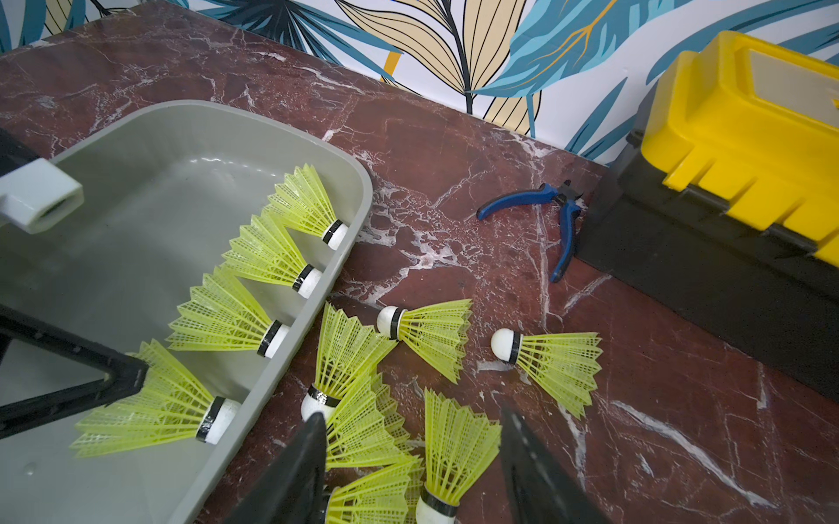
Sliding the yellow lid @ [741, 135] straight sideways out of the frame, which way is the shorter trip, right or left? -> Right.
To make the pinched shuttlecock @ [173, 411] bump the yellow lid @ [741, 135] by a sideways shove, should the shove go leftward or rightward, as the camera sees it? -> Rightward.
Suppose the pinched shuttlecock @ [173, 411] gets nudged to the right in the picture; would it end up more centred? -> Yes.
